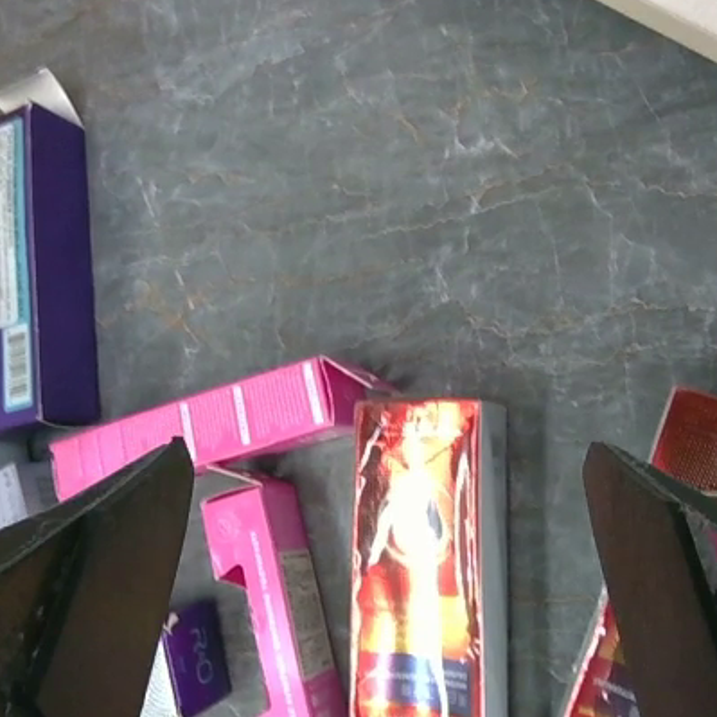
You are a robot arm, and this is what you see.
- How far must I translate sideways so my jaws align with the pink carton located at (297, 405)?
- 4.0 centimetres to the left
- What is the projected distance from the fingertips to the pink carton located at (297, 405) along the approach direction?
- 10.4 centimetres
